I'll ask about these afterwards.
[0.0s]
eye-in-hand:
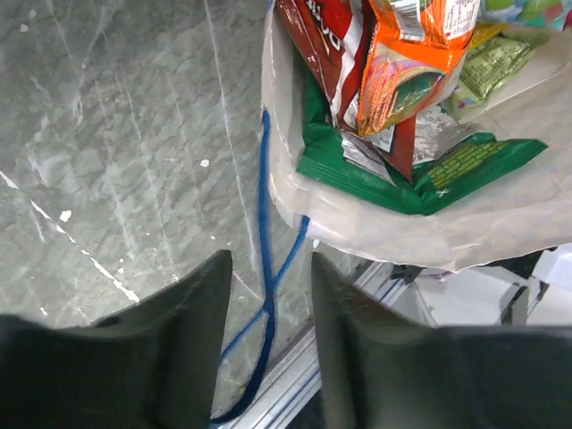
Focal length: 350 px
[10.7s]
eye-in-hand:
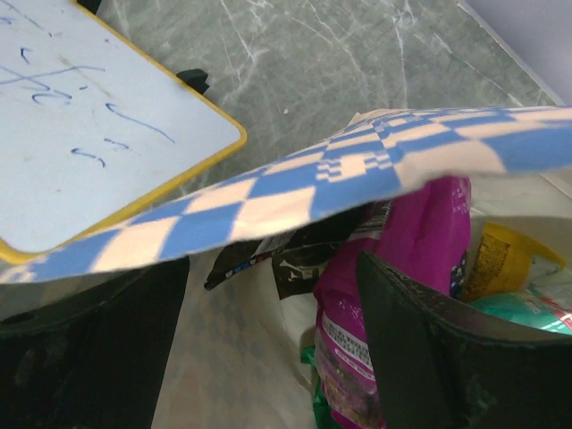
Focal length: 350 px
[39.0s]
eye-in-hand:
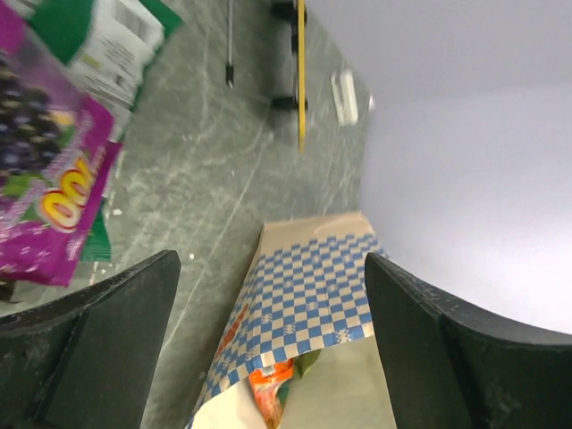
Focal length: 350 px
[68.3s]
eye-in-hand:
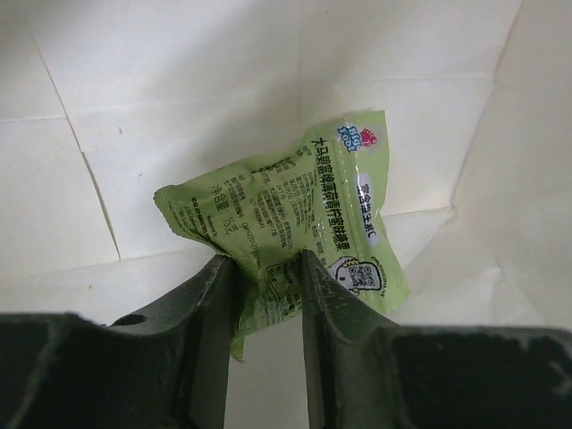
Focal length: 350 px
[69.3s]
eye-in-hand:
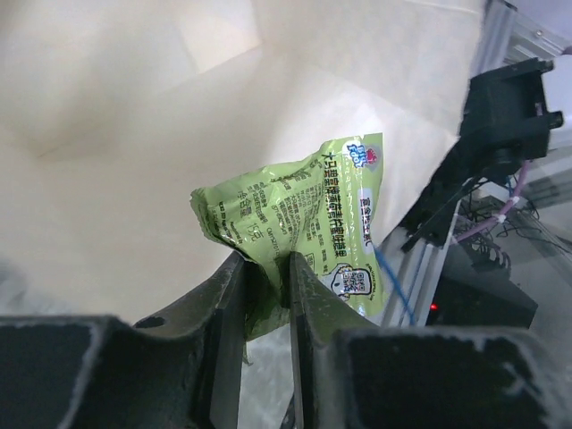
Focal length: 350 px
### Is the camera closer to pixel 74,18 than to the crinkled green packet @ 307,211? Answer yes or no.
no

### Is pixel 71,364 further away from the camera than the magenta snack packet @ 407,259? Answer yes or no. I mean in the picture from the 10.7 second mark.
no

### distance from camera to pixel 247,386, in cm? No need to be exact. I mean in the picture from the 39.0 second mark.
48 cm

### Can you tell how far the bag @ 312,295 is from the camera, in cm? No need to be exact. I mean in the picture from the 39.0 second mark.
36 cm

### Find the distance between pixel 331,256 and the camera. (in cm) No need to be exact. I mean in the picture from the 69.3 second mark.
16 cm

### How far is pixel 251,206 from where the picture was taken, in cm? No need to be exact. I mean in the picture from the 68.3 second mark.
13 cm

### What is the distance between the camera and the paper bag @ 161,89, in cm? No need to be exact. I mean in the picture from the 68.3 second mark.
14 cm

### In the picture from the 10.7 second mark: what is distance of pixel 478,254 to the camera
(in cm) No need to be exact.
29 cm

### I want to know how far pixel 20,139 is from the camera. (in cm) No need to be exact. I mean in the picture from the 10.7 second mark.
22 cm

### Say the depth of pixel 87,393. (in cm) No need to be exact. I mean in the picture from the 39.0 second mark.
8 cm

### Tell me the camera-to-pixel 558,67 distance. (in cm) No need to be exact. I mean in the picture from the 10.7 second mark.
42 cm

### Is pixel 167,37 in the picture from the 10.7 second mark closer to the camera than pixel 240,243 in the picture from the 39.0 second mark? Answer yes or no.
yes

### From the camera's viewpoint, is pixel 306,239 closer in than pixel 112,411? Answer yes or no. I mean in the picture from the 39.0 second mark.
no

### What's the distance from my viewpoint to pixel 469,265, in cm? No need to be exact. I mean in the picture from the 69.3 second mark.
82 cm

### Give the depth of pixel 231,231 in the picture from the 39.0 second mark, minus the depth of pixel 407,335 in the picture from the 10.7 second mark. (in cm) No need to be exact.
41 cm

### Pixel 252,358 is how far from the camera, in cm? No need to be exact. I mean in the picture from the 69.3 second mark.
34 cm

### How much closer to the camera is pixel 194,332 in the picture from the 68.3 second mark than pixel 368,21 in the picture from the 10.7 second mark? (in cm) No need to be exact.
32 cm

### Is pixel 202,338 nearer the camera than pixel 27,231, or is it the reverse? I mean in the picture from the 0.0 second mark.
pixel 202,338

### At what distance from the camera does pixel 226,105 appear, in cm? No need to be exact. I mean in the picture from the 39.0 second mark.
48 cm

